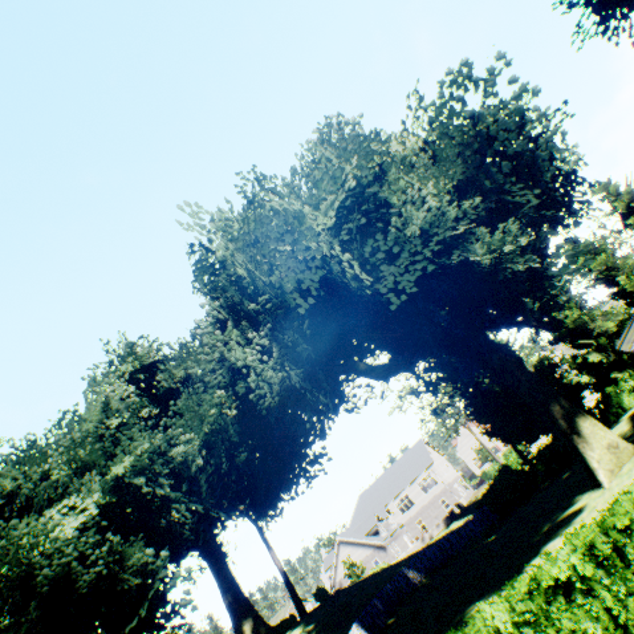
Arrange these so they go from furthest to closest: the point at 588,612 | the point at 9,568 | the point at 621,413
the point at 621,413 → the point at 9,568 → the point at 588,612

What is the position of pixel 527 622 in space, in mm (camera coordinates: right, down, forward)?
(4301, 6298, 9344)

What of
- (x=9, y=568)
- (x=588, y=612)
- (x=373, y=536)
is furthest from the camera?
(x=373, y=536)

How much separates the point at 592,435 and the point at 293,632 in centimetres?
2801

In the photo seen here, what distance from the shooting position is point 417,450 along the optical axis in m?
73.3

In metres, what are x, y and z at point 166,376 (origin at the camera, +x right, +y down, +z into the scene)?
(-13.97, 5.34, 38.49)

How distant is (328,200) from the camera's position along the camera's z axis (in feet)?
55.7

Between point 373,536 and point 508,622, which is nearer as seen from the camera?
point 508,622

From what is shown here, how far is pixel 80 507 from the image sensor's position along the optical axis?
79.4 ft

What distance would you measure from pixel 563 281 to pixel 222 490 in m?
30.3

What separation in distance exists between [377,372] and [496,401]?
2381 cm

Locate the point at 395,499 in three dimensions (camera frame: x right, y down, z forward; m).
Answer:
(12.27, 28.93, 69.99)

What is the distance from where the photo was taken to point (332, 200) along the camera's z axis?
16.6 meters

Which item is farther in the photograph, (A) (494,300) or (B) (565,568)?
(A) (494,300)

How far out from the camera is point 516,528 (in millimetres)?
27273

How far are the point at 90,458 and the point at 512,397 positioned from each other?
37356mm

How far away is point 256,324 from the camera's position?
24.8m

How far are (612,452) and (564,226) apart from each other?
1151cm

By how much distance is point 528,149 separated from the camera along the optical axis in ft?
67.0

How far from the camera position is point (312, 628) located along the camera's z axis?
33.1 m

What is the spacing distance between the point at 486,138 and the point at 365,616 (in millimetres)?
26168

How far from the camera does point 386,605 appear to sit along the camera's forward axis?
26623 mm

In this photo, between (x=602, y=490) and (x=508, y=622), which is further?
(x=602, y=490)
